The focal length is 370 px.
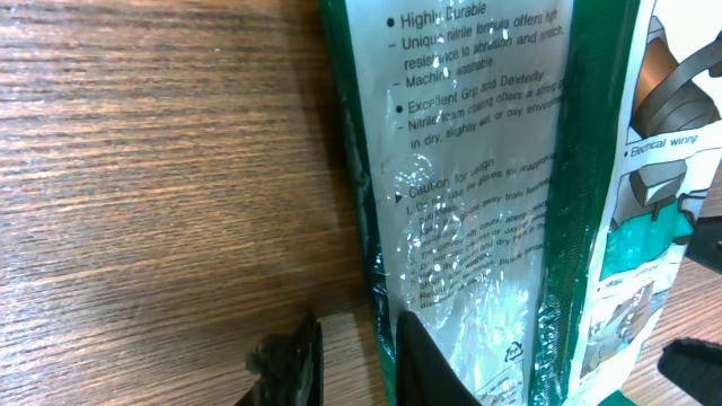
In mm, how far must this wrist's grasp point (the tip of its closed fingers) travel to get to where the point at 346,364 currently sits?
18

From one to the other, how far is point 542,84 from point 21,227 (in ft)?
0.350

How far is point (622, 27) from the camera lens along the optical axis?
82 mm

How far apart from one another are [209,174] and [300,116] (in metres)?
0.021

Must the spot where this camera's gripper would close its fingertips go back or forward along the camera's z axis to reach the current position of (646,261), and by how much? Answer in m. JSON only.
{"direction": "forward", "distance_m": 0.031}

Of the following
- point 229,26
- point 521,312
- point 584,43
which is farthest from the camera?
point 521,312

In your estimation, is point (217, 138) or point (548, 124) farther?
point (548, 124)

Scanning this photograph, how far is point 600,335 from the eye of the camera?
13.3 centimetres

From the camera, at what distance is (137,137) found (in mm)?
63

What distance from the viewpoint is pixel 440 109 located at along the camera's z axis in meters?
0.076

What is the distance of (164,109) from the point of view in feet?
0.207

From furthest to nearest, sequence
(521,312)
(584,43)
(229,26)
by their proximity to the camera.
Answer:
(521,312) → (584,43) → (229,26)

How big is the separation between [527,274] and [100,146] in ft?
0.358

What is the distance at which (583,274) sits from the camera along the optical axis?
0.113 metres

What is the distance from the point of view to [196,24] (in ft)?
0.198

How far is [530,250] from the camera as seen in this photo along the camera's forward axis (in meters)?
0.105

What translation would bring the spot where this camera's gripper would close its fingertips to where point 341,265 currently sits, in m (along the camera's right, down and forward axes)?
(-0.004, -0.018, -0.003)

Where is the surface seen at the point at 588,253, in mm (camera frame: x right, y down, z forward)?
(68, 15, 110)

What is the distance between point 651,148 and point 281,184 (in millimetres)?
102

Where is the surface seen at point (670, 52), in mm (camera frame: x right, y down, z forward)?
(76, -37, 90)

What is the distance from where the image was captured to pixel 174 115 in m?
0.064

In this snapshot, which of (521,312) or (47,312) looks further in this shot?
(521,312)

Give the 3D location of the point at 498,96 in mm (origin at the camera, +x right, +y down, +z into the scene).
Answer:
(30, -24, 81)

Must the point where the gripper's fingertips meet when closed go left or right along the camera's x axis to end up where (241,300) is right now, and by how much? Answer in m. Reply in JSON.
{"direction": "left", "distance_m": 0.027}

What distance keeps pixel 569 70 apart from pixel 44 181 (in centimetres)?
10.8

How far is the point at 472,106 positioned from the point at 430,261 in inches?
1.47

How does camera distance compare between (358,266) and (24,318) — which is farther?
(358,266)
